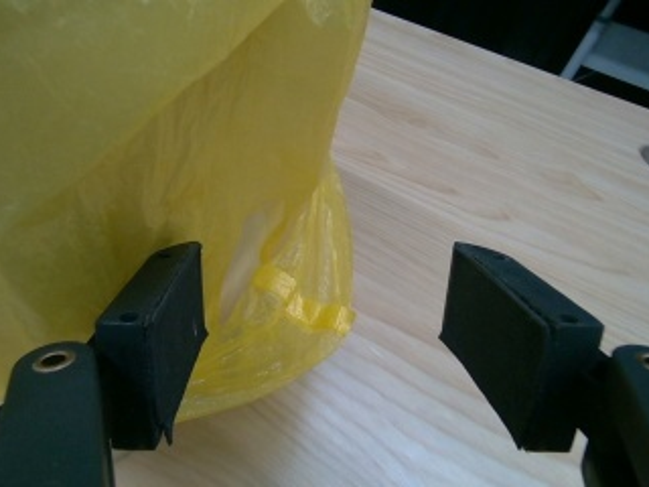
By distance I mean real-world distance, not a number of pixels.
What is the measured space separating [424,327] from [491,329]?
121 mm

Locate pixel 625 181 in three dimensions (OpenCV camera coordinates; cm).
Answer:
(20.3, -4.2, 31.5)

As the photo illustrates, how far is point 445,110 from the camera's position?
1.109 feet

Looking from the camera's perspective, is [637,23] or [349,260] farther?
[637,23]

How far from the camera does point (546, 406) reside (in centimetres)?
7.0

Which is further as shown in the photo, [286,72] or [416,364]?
[416,364]

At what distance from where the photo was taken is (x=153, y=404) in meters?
0.064

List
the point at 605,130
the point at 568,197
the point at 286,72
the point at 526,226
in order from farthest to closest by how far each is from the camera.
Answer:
the point at 605,130
the point at 568,197
the point at 526,226
the point at 286,72

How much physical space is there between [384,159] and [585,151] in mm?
160

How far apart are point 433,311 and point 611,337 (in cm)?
8.6

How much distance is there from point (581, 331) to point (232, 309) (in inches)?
5.07

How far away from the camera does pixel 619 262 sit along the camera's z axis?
0.255 m

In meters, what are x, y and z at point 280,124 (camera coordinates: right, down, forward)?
(-0.014, -0.036, 0.134)

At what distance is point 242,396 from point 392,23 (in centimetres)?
40.5

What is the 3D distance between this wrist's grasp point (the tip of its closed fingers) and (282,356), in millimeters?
71

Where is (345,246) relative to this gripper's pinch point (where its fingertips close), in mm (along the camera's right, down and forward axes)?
(10, -5, 97)

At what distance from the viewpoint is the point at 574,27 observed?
1608 millimetres

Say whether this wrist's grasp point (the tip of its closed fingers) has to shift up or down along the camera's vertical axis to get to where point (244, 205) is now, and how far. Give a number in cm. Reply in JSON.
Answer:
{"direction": "up", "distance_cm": 1.9}

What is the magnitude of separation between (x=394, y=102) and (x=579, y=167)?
134mm

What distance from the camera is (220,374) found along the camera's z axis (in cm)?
16.1

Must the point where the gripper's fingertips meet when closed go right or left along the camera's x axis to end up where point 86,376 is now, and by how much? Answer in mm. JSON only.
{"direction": "left", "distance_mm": 31}

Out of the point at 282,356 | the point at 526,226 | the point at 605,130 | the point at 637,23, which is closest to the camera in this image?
the point at 282,356

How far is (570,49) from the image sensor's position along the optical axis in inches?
64.77

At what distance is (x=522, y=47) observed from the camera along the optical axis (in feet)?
5.785

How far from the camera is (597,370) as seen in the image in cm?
6.8

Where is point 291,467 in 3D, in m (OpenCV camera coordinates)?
(-0.012, 0.076, 0.148)

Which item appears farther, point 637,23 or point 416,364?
point 637,23
